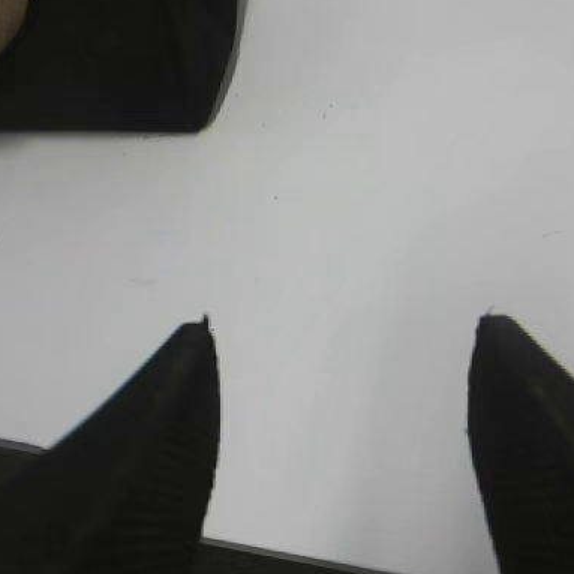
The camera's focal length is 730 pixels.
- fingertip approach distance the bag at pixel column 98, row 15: 27.2 centimeters
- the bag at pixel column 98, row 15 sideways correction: left by 11.5 centimeters
